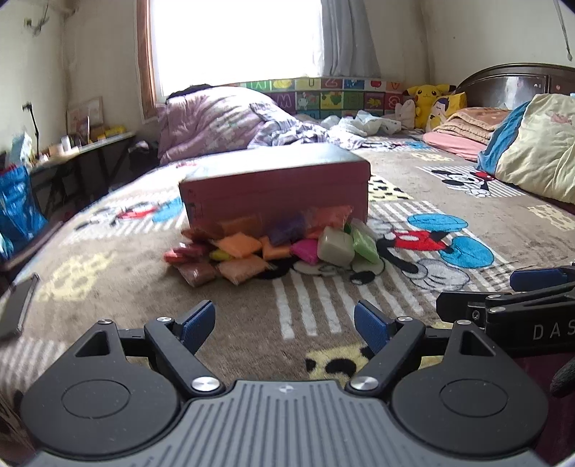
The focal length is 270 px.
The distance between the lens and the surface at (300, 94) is six feet.
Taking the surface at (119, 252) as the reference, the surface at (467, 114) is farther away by two feet.
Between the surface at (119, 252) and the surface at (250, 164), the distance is one foot.
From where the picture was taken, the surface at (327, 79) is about six feet away.
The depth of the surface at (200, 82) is five feet.
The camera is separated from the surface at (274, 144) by four feet.
